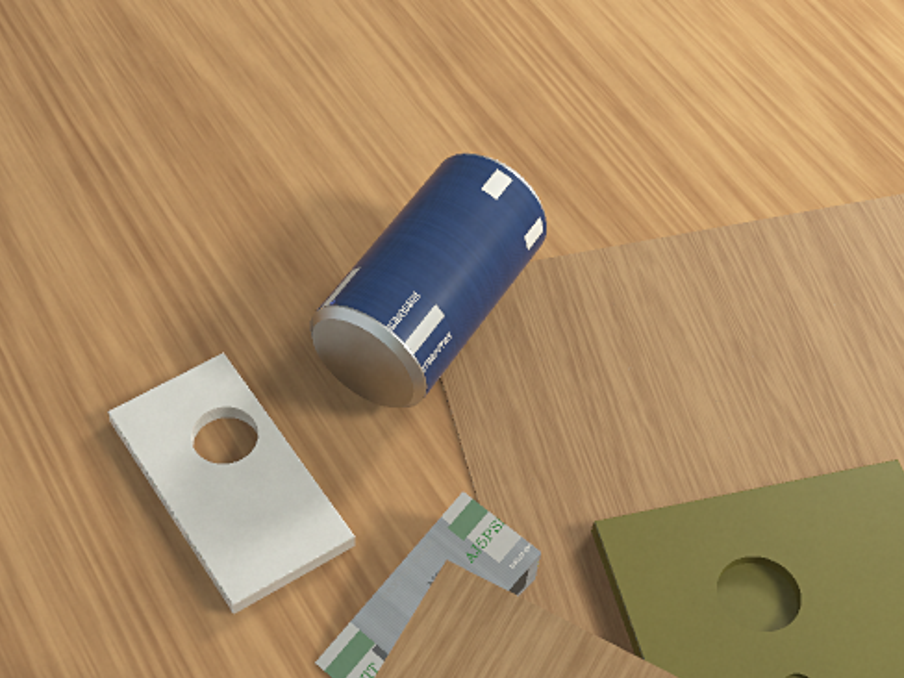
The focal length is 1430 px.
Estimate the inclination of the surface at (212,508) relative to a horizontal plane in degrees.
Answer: 0
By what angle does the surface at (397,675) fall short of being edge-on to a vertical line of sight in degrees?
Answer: 90
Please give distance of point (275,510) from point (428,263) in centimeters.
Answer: 14
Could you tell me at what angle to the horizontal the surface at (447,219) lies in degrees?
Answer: 0
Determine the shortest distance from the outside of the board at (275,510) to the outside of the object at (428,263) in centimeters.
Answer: 4
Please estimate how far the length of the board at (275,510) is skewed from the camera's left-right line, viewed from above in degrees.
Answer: 55
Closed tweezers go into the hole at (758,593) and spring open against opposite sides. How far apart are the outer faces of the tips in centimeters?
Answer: 4
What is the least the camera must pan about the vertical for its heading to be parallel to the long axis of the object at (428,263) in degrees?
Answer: 28
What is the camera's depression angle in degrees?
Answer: 54
